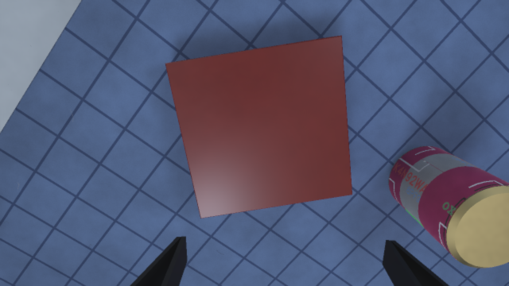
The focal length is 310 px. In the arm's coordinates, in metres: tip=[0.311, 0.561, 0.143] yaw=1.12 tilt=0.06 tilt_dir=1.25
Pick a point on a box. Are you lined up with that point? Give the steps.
Box: at (264, 125)
Going straight down, the gripper lands at: (257, 124)
Offset right in the image ≈ 0.006 m
Offset up in the image ≈ -0.001 m
Image right, in the arm's axes = (cos(yaw), sin(yaw)) = (cos(1.12), sin(1.12)) = (0.436, 0.900)
Image up, in the arm's axes = (-sin(yaw), cos(yaw)) = (-0.900, 0.436)
Move = offset right × image right + offset up × image up = 0.006 × (0.436, 0.900) + (-0.001) × (-0.900, 0.436) = (0.004, 0.005) m
New position = tip + move = (0.311, 0.561) + (0.004, 0.005) = (0.315, 0.566) m
Length of the move = √(0.004² + 0.005²) = 0.006 m
Lined up (within 0.02 m)? 0.006 < 0.02, so yes
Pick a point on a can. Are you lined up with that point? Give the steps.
Can: at (455, 204)
Going straight down, the gripper lands at: (257, 124)
Offset right in the image ≈ 0.152 m
Offset up in the image ≈ -0.048 m
Image right, in the arm's axes = (cos(yaw), sin(yaw)) = (cos(1.12), sin(1.12)) = (0.436, 0.900)
Image up, in the arm's axes = (-sin(yaw), cos(yaw)) = (-0.900, 0.436)
Move = offset right × image right + offset up × image up = 0.152 × (0.436, 0.900) + (-0.048) × (-0.900, 0.436) = (0.109, 0.116) m
New position = tip + move = (0.311, 0.561) + (0.109, 0.116) = (0.420, 0.677) m
Length of the move = √(0.109² + 0.116²) = 0.159 m
Lined up (within 0.02 m)? 0.159 ≥ 0.02, so no
